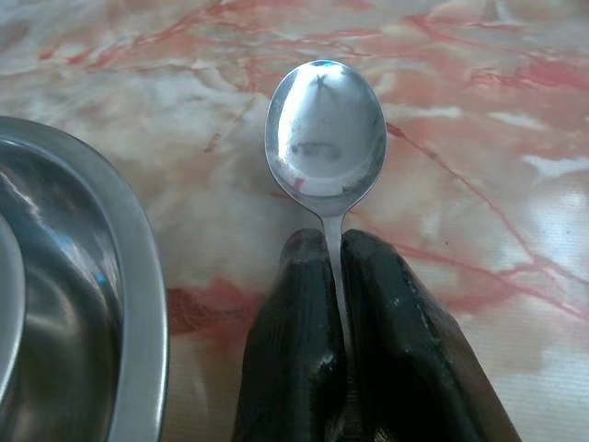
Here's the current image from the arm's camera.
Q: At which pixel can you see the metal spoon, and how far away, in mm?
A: column 325, row 129, 136 millimeters
